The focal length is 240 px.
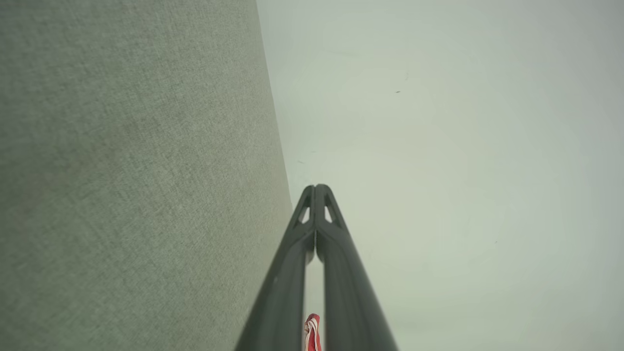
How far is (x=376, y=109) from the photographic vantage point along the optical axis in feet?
1.80

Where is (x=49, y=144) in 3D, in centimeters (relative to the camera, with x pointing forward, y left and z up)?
(11.0, 13.0, 2.1)

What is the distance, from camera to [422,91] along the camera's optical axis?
0.52 metres

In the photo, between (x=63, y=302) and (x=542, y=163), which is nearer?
(x=63, y=302)

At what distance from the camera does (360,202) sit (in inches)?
24.99

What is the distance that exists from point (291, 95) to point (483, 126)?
43.7 centimetres

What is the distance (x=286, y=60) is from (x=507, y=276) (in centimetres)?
86.6

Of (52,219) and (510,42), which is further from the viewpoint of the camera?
(510,42)

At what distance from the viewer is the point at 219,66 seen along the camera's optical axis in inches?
10.72

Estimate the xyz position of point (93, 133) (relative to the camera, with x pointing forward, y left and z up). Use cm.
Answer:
(13.1, 12.6, 3.0)

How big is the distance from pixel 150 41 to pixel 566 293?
1153 mm

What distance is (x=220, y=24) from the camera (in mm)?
279

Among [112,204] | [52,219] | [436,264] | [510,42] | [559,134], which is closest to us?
[52,219]

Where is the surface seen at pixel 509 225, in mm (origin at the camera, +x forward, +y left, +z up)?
(617, -530, -107)

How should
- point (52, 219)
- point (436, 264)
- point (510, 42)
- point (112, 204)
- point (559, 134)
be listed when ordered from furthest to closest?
point (436, 264), point (559, 134), point (510, 42), point (112, 204), point (52, 219)

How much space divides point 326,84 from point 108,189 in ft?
1.59

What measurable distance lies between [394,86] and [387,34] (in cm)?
10.5

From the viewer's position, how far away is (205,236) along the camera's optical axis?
236mm

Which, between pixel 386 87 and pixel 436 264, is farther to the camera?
pixel 436 264

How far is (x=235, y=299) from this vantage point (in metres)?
0.29

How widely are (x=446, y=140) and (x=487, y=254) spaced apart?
37.9 centimetres

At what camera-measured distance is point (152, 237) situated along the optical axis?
172mm

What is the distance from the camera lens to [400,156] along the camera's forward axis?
0.57 metres
